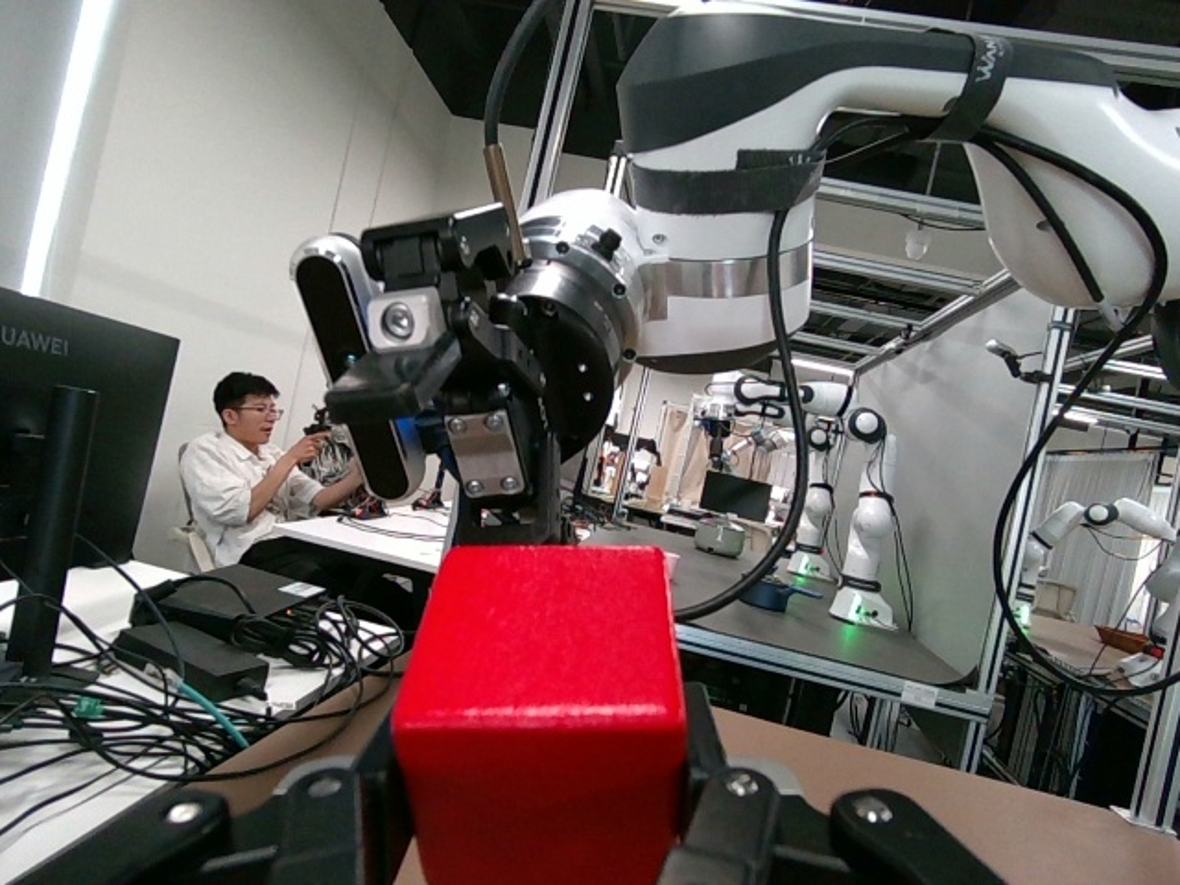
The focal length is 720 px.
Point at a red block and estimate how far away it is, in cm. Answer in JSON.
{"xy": [539, 714], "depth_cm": 11.2}
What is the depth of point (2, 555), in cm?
73.8
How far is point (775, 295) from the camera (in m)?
0.359
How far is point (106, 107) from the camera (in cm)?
241.0
